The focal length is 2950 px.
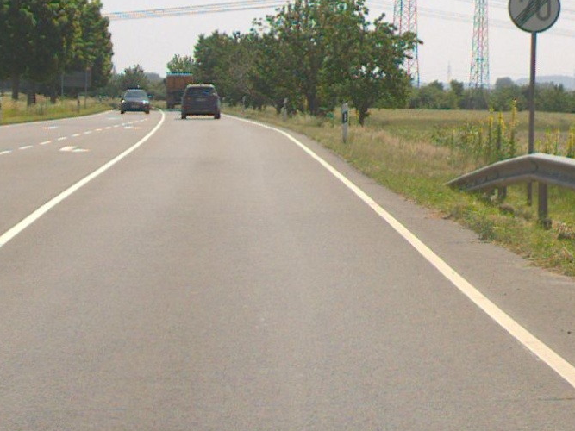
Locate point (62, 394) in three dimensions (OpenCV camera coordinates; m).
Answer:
(-1.08, 0.85, 14.23)

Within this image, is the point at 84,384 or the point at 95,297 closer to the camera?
the point at 84,384

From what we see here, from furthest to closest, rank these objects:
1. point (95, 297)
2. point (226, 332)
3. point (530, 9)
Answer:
point (530, 9)
point (95, 297)
point (226, 332)

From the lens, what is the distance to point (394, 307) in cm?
1968

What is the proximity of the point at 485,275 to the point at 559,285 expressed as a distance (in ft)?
3.78

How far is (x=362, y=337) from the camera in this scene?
17.4 meters

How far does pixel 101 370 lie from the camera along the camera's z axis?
15.4 metres

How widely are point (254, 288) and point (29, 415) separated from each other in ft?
26.9

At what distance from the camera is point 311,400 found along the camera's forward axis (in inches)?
545

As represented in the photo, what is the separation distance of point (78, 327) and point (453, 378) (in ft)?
12.0

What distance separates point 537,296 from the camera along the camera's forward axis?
20.8m

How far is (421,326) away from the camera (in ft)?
59.3

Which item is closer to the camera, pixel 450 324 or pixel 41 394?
pixel 41 394

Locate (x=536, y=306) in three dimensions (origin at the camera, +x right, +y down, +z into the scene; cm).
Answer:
(167, 60, 1981)

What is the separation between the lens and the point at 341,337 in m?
17.4

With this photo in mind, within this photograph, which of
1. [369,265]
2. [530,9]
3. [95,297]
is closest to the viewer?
[95,297]

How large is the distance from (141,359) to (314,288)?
569 cm

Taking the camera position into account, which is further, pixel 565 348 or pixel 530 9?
pixel 530 9

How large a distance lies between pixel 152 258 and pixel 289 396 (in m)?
10.8

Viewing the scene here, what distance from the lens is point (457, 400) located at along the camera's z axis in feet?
45.5

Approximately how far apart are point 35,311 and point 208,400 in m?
5.73

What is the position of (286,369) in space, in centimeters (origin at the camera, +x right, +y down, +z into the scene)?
(-1, 79, 1536)

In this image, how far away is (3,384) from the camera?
14.7m
